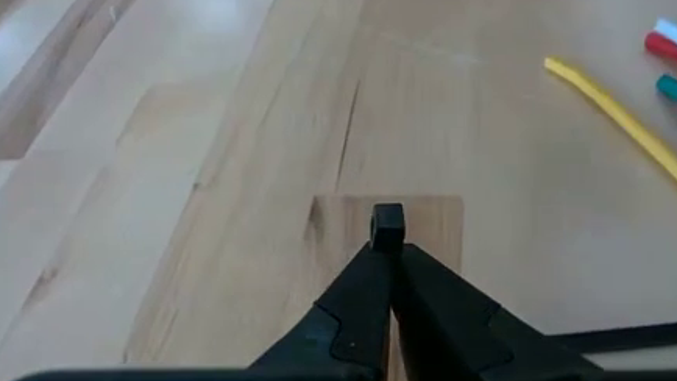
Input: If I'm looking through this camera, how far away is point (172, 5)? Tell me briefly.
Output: About 27 centimetres from the camera.
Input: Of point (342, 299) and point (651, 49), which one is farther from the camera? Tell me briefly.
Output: Point (651, 49) is deeper.
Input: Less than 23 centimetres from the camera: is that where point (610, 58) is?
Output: yes
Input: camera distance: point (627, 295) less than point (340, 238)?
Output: yes
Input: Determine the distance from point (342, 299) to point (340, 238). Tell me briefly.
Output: 8 centimetres
